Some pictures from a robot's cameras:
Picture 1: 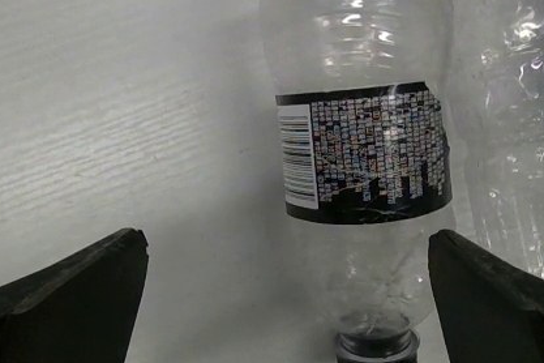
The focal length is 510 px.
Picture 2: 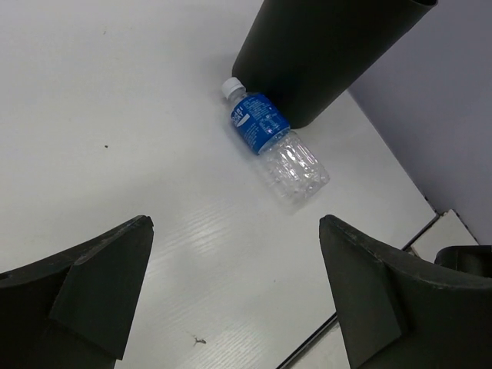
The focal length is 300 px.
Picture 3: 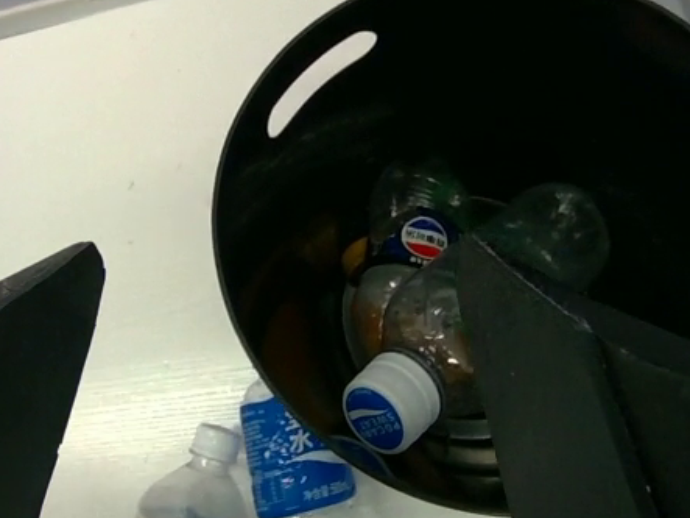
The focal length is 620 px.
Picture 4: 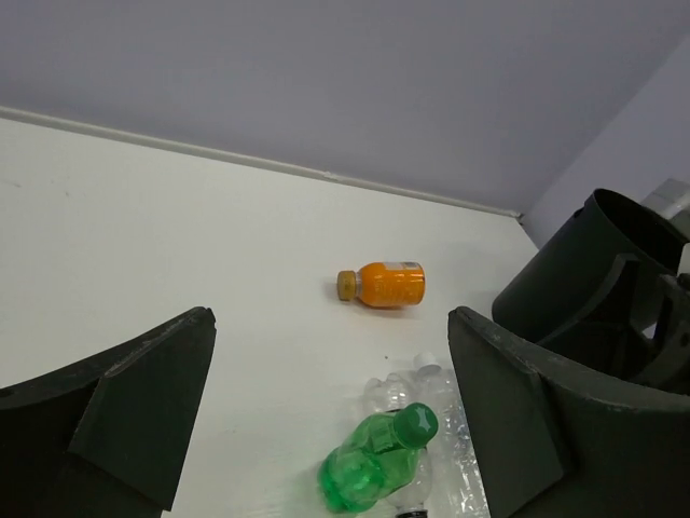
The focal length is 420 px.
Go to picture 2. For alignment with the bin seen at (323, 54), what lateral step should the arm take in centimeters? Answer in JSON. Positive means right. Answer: {"right_cm": 10.2}
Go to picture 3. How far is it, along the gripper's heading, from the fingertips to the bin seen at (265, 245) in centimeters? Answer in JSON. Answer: {"answer_cm": 7.3}
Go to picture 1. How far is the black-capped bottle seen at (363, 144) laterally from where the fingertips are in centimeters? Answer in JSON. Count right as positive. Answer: {"right_cm": 2.3}
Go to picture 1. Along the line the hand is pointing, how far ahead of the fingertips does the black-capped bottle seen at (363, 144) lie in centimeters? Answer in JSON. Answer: {"answer_cm": 2.4}
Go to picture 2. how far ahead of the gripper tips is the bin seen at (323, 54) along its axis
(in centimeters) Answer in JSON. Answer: {"answer_cm": 28.9}
